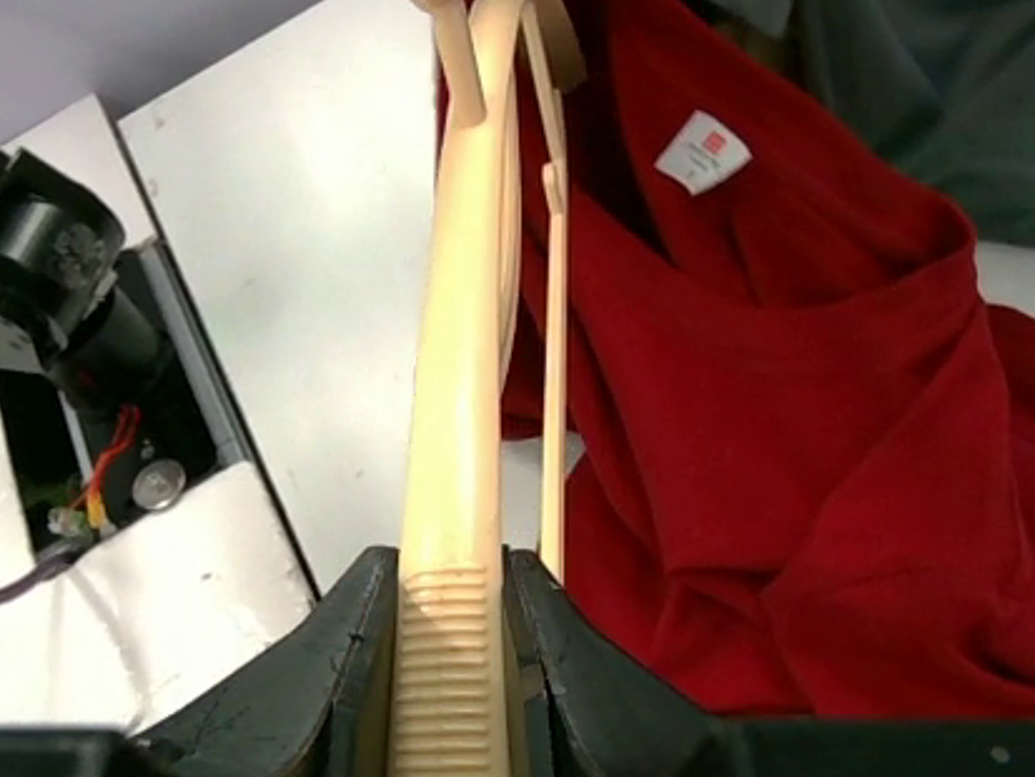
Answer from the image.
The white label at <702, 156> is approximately 0.023 meters in width.
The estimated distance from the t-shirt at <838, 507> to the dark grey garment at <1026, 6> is 0.339 meters.
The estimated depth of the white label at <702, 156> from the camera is 0.340 meters.
